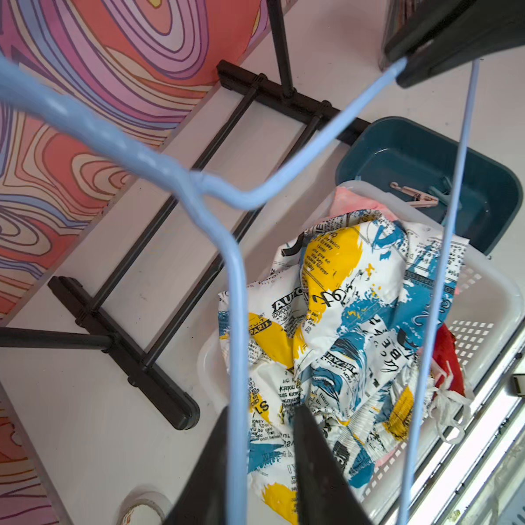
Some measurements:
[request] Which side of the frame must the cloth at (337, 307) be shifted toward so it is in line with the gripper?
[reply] Left
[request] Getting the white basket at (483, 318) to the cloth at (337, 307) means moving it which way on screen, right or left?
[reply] Left
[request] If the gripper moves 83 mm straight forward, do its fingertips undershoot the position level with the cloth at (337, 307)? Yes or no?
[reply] Yes
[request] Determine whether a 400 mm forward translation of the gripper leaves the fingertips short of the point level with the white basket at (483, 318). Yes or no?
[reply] No
